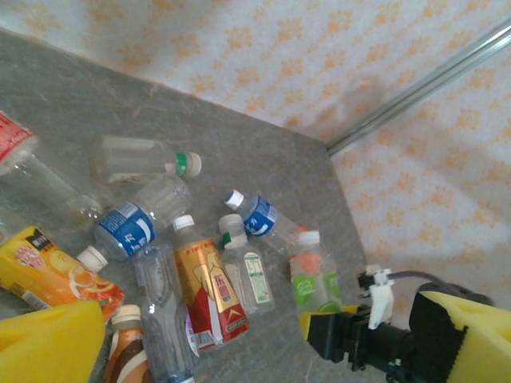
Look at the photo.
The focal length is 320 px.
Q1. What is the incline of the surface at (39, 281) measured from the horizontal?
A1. approx. 33°

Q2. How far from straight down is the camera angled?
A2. approx. 50°

